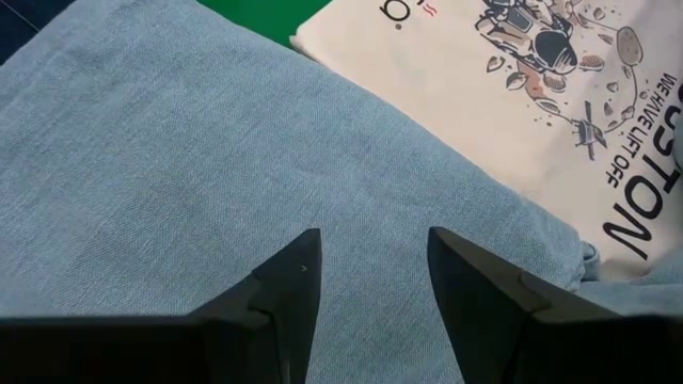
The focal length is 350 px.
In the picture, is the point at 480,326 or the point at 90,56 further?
the point at 90,56

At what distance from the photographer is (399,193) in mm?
182

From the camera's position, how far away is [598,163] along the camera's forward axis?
238 mm

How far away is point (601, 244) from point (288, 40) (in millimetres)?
242

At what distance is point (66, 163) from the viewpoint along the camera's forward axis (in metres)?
0.170

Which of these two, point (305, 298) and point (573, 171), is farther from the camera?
point (573, 171)

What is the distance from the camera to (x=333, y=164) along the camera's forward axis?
184 mm

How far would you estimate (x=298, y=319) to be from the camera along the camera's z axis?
7.3 cm

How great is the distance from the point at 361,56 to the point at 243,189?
0.385 ft

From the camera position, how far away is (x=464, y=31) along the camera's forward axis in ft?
0.807

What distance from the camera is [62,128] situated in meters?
0.174

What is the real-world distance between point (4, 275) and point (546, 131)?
314 mm

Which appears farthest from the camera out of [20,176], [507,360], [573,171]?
[573,171]

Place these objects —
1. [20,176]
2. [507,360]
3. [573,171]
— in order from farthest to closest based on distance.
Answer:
1. [573,171]
2. [20,176]
3. [507,360]

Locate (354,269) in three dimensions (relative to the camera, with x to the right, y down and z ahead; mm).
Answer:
(6, 37, 168)

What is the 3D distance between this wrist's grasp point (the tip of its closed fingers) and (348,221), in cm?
6.8

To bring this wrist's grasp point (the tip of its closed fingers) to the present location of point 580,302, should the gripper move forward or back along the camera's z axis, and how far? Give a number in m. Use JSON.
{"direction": "back", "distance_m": 0.047}

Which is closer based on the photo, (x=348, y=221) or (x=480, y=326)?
(x=480, y=326)

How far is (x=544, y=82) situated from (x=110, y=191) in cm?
28.3

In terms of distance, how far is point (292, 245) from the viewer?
9.1 centimetres

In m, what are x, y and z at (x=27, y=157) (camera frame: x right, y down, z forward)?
(-0.154, -0.018, 0.167)

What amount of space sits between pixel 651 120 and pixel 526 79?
105 mm

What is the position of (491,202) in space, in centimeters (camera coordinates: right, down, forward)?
(7.8, 0.5, 18.0)

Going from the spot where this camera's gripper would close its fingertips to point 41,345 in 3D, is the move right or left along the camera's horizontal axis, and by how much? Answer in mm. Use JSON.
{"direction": "left", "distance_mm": 42}

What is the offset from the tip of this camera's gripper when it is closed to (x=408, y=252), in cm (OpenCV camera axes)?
(2.2, 1.1, 6.3)

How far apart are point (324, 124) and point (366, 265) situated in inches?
3.09

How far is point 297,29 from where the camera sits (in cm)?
22.2
